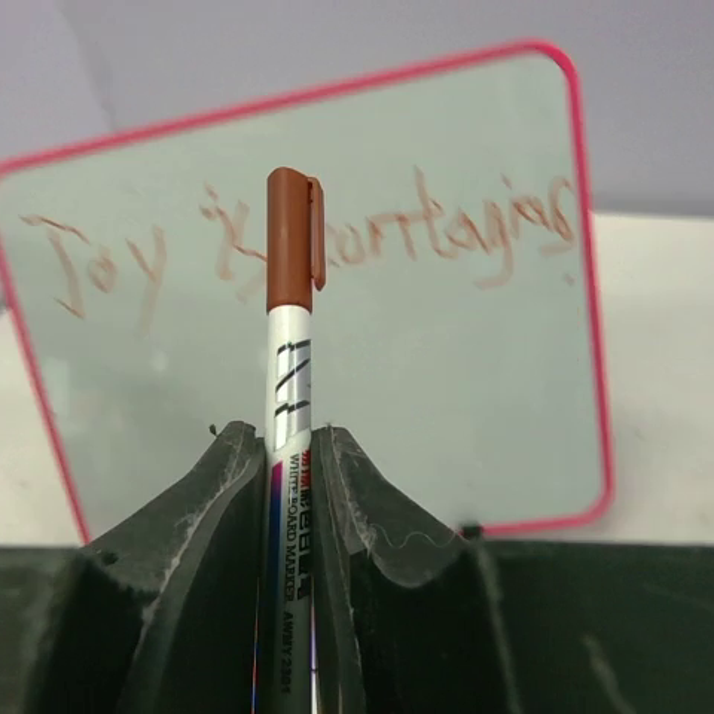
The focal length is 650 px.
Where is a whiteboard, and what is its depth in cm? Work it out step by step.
Pixel: (458, 380)
Opposite edges: (21, 336), (593, 279)
Span in the image = √((593 - 21)² + (336 - 279)²) = 575 px
Actual span ≈ 35.1 cm
Depth = focal length · actual span / span in the image = 650 · 35.1 / 575 = 39.7 cm
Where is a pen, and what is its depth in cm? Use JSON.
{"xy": [296, 207], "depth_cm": 16.6}
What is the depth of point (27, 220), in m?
0.398
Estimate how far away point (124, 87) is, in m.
0.841
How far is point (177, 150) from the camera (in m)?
0.376
